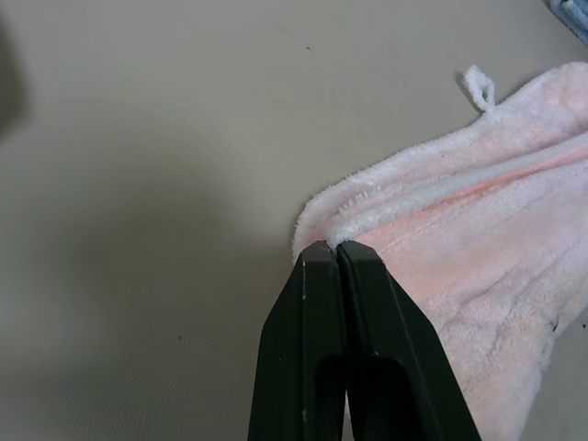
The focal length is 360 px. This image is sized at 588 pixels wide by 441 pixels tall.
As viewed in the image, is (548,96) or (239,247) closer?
(239,247)

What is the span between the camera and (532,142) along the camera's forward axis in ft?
0.748

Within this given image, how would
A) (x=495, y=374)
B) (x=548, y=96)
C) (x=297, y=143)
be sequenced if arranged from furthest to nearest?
(x=548, y=96) → (x=297, y=143) → (x=495, y=374)

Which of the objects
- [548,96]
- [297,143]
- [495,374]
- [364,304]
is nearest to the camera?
[364,304]

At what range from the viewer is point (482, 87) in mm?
261

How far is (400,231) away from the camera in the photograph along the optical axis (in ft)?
0.433

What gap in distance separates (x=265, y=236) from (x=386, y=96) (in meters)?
0.133

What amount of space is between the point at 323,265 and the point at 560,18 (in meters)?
0.594

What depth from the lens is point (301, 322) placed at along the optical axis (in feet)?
0.207

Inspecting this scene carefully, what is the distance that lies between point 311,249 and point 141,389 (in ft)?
0.190

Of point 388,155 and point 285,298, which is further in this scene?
point 388,155

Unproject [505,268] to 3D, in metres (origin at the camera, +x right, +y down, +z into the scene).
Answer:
(0.089, 0.020, 0.151)

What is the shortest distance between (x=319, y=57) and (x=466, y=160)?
103 mm

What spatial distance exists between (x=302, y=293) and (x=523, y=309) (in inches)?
4.78

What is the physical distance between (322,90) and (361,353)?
16.7cm

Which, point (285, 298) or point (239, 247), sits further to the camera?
point (239, 247)

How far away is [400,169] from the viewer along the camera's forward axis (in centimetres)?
16.6

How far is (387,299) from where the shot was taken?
2.63 inches

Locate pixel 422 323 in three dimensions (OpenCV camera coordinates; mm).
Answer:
(23, 18, 65)

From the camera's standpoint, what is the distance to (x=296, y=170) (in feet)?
0.519

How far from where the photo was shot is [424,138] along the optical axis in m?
0.205

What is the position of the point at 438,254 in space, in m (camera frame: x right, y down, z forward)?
(0.053, 0.012, 0.134)

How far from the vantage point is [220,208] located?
5.38 inches
